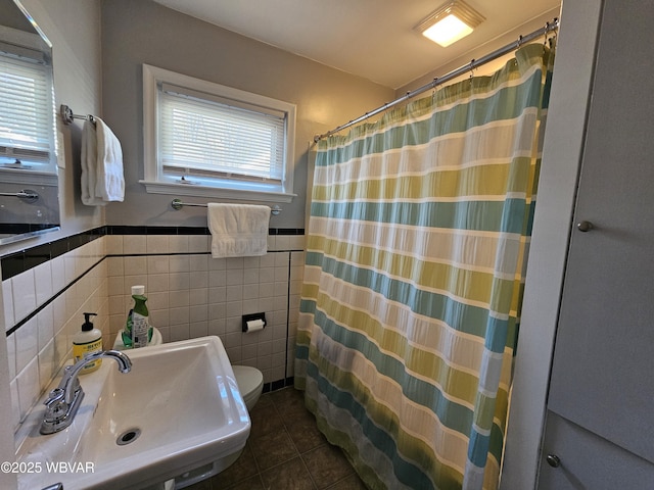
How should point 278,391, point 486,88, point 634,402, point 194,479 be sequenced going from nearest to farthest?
point 634,402 → point 486,88 → point 194,479 → point 278,391

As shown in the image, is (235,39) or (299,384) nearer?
(235,39)

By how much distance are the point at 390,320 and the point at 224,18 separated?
1867mm

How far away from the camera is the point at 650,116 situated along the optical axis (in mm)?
582

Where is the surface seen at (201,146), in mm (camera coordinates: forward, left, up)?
(1645, 767, 604)

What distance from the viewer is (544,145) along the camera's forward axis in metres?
0.75

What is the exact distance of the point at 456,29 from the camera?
144cm

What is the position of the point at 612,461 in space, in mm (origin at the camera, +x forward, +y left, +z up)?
(645, -686, -522)

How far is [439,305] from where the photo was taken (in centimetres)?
105

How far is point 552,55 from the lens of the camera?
78 centimetres

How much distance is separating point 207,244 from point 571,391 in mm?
1738

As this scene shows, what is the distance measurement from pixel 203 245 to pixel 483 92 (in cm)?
160

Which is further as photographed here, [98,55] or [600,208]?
[98,55]

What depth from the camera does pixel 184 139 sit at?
62.9 inches

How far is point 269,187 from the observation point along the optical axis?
187cm

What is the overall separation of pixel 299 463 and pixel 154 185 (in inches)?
69.0

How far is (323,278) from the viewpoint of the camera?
1803 millimetres

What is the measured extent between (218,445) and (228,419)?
0.08 metres

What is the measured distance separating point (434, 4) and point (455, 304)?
1427 millimetres

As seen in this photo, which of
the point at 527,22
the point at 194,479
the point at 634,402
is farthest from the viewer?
the point at 527,22

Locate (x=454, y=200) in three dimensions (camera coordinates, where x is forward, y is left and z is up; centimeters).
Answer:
(102, -48, 17)

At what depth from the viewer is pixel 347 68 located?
193 centimetres
